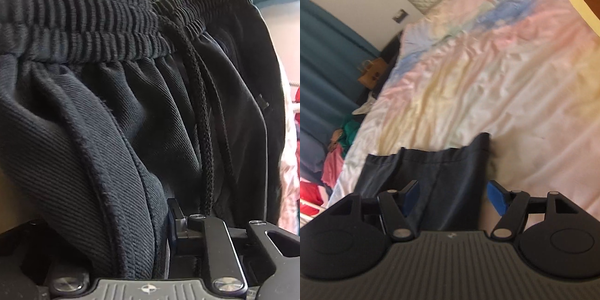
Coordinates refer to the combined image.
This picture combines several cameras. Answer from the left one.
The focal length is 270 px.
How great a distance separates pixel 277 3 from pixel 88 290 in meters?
1.963

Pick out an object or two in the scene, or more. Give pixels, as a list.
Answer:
- elastic waistband (73, 19)
- drawstring (205, 118)

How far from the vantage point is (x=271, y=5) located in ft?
4.906

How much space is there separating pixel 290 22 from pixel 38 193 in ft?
6.357

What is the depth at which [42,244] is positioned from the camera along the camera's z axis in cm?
8.0

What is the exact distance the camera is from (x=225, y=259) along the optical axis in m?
0.074

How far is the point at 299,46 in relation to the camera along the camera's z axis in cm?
153.4

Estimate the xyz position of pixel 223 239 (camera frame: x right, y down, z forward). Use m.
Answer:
(0.024, 0.030, 0.085)

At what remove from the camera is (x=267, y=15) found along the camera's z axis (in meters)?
1.575

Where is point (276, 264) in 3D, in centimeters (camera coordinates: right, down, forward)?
(3.6, 3.3, 6.7)

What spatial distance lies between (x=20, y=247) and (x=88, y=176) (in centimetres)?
3.3

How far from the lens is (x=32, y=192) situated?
72 mm

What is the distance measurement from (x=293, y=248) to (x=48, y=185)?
0.264 ft

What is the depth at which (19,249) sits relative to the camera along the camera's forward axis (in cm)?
7.4

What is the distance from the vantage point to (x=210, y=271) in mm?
68
